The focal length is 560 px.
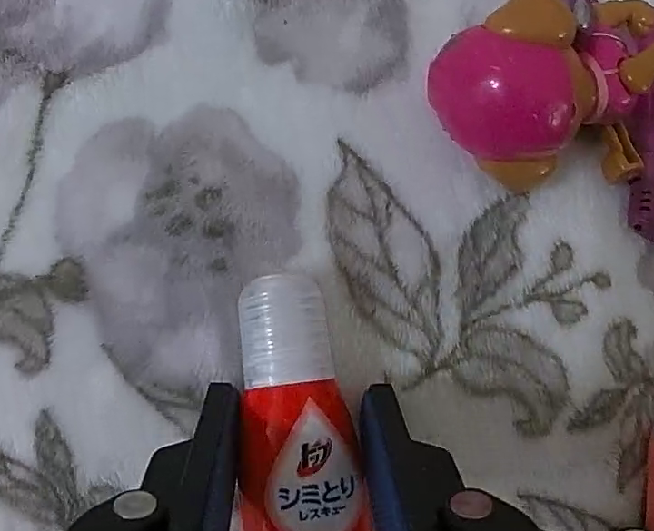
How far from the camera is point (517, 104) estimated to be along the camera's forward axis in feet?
0.367

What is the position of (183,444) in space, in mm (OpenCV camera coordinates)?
(-26, 33, 96)

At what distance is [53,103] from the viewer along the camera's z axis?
0.440 feet

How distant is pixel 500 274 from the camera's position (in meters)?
0.136

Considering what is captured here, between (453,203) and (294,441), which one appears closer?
(294,441)

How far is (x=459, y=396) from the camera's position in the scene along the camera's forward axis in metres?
0.129

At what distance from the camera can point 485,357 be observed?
132mm

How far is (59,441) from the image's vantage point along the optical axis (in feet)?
0.388

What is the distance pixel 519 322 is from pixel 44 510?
127 millimetres

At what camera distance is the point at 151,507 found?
0.076 m

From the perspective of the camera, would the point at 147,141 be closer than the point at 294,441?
No

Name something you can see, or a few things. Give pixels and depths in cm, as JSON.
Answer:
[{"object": "household stain-remover bottle", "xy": [312, 479], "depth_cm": 10.4}, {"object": "fleecy floral blanket", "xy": [134, 17], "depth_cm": 13.9}]

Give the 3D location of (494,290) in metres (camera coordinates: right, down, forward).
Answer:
(0.042, 0.006, 0.135)

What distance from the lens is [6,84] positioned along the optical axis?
13.4cm

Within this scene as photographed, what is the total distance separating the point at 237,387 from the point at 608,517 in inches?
4.14

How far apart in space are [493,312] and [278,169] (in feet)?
0.210

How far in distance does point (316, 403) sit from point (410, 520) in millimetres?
36
